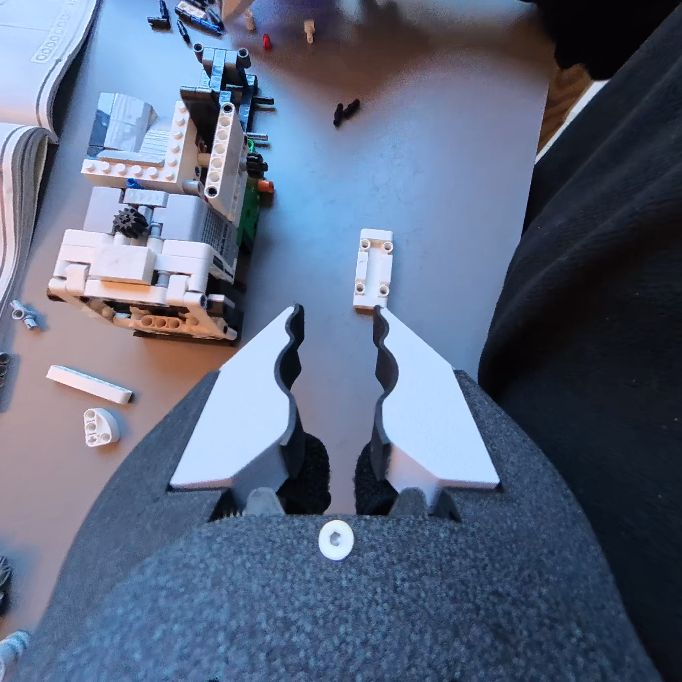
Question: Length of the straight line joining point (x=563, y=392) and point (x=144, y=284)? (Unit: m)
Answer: 0.209

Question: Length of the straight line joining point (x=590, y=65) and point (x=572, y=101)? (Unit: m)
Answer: 0.610

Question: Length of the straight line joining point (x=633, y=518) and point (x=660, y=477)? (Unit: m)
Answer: 0.019

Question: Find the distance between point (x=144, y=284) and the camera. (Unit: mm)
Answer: 135

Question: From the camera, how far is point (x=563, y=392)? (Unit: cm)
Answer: 14.1

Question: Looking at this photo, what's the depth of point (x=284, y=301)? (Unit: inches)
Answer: 7.9

